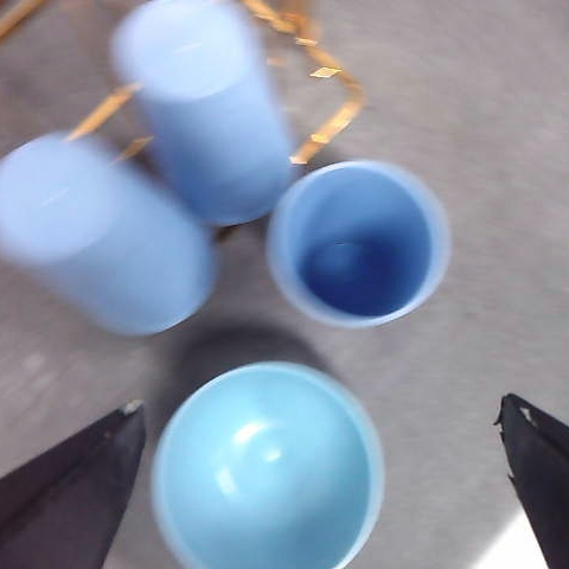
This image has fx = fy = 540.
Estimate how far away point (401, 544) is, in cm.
33.0
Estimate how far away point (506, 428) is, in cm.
11.8
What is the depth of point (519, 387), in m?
0.339
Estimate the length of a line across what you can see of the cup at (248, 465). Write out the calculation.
True size ≈ 12.2 cm
Edges: (153, 465), (382, 465)
Size in the image = 382 - 153 = 229 px
